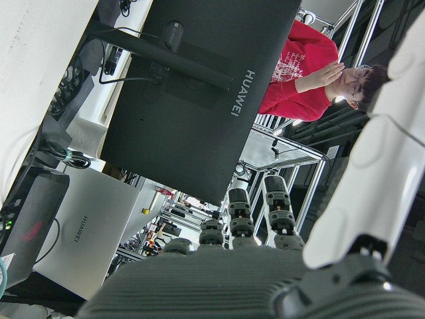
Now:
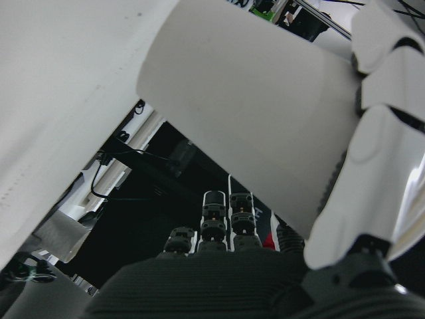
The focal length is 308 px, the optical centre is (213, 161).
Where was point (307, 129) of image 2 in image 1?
out of view
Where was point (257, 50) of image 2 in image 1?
out of view
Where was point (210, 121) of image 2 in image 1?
out of view
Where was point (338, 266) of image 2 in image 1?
on the gripper
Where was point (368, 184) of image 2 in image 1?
moved
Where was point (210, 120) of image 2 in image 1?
out of view
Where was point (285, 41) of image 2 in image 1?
out of view
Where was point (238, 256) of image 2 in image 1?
on the gripper
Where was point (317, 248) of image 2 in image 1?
on the gripper
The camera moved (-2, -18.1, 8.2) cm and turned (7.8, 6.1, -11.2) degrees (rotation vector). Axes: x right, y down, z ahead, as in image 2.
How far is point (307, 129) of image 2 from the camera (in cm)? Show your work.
In image 1: out of view, so can't triangulate
Estimated depth ≈ 10.6 cm
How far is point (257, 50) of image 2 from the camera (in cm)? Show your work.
In image 1: out of view, so can't triangulate
Estimated depth ≈ 11.8 cm
